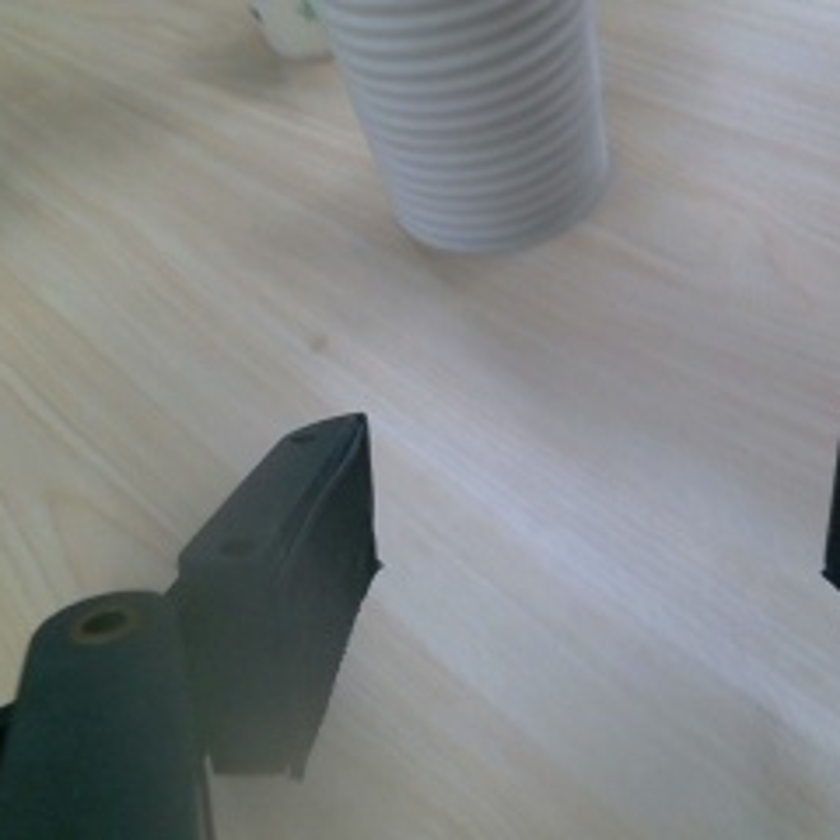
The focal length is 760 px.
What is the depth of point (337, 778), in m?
0.151
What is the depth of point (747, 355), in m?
0.193
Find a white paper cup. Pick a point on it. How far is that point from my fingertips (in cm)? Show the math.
Where the fingertips would meet: pixel (594, 463), depth ≈ 11.2 cm
White paper cup: pixel (470, 71), depth ≈ 18.5 cm
Ahead = object depth - fingertip depth = 18.5 - 11.2 = 7.3 cm
Right of the fingertips ≈ -2.4 cm
Down from the fingertips ≈ -9.1 cm
Straight-line distance = √(ahead² + right² + down²) = √(7.3² + (-2.4)² + (-9.1)²) = 11.9 cm
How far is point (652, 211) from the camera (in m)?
0.229
